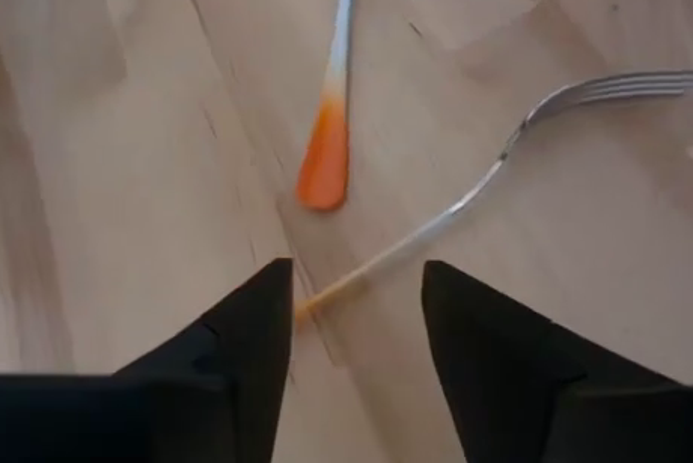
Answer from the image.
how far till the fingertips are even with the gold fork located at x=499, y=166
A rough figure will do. ~8 cm.
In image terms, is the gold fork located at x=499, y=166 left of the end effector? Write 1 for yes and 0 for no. 0
